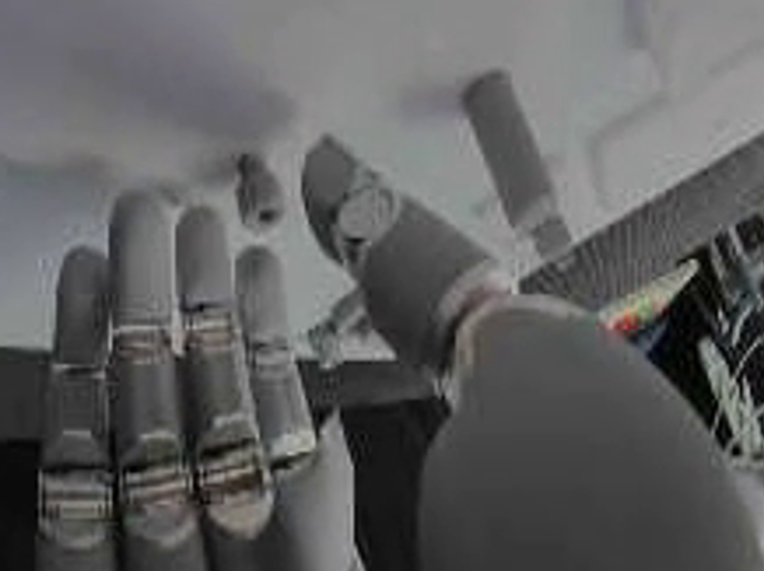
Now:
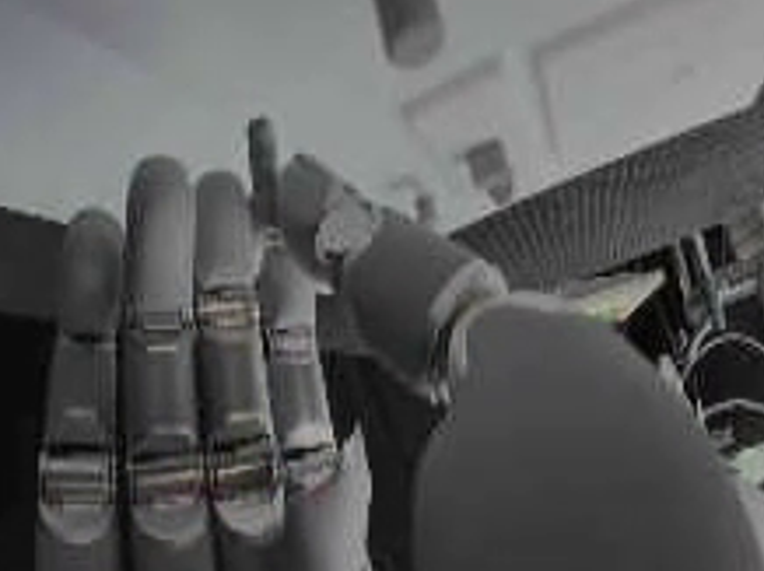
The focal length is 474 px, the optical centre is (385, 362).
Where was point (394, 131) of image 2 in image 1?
[464, 215]
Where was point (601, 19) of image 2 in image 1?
[651, 101]
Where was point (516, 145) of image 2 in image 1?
[573, 210]
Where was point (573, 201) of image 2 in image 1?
[618, 236]
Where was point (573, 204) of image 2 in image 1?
[618, 238]
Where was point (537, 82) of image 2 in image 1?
[594, 160]
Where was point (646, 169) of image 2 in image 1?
[685, 195]
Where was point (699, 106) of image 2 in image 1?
[732, 138]
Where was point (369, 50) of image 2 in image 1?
[455, 173]
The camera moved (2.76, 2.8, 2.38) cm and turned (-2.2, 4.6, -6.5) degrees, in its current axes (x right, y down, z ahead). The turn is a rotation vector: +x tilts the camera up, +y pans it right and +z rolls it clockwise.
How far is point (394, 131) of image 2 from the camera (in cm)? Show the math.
Same point in image 1: (464, 215)
Lens distortion: too large to triangulate
Depth by eye ≈ 22.8 cm
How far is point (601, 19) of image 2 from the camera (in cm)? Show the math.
Same point in image 1: (651, 101)
Lens distortion: too large to triangulate
Depth by eye ≈ 17.6 cm
